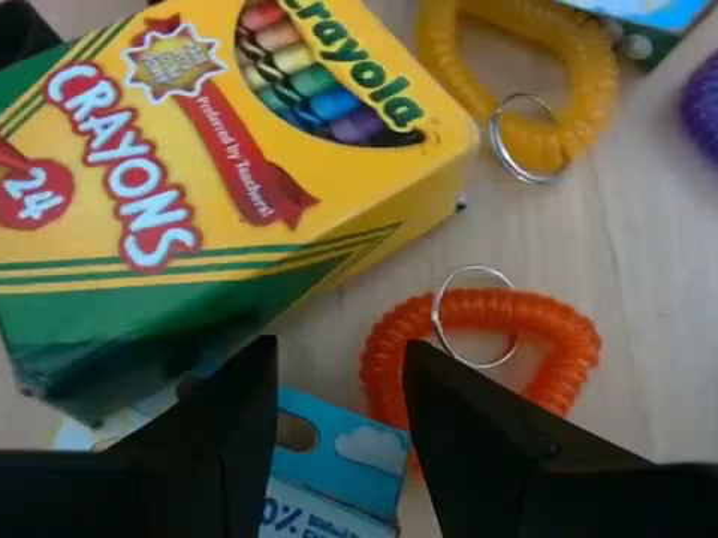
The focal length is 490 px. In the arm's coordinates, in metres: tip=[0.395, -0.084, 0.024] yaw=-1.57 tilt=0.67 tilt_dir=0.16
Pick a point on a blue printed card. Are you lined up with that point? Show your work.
Blue printed card: at (308, 478)
Spot straight below the gripper: (336, 360)
Gap right in the picture: about -0.006 m
Gap up in the picture: about -0.025 m
Picture right, in the arm's axes = (cos(yaw), sin(yaw)) = (cos(-1.57), sin(-1.57)) = (0.001, -1.000)
Picture up, in the arm's axes = (-sin(yaw), cos(yaw)) = (1.000, 0.001)
Move = gap right * picture right + gap up * picture up = -0.006 * (0.001, -1.000) + (-0.025) * (1.000, 0.001) = (-0.025, 0.006) m
New position = tip + move = (0.395, -0.084) + (-0.025, 0.006) = (0.370, -0.078) m
Length of the move = sqrt((-0.025)^2 + 0.006^2) = 0.026 m
Lined up (within 0.02 m)? 0.026 >= 0.02, so no
